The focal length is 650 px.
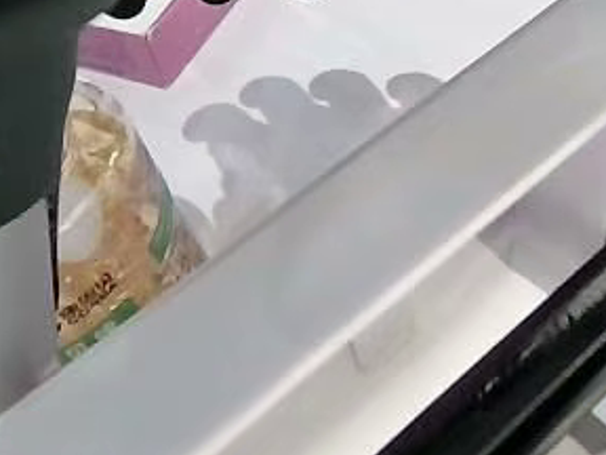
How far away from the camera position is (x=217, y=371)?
0.066 meters

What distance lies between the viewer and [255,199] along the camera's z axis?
0.203 m

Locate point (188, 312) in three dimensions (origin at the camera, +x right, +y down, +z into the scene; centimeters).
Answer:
(-1.2, 0.9, 6.8)

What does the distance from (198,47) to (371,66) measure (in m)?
0.069

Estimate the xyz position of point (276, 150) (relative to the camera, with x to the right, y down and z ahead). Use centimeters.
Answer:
(-0.9, -2.6, 21.1)

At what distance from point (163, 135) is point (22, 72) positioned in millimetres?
175

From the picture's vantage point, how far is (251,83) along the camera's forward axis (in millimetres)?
228

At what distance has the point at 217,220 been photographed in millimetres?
201

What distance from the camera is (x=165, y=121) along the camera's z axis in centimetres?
22.7

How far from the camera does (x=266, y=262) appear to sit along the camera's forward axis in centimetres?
7.0

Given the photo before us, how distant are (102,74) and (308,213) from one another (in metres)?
0.201

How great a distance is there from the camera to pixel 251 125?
21.8cm

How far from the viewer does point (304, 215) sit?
0.235 ft

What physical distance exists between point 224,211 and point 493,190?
0.139 meters

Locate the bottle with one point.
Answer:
(110, 215)
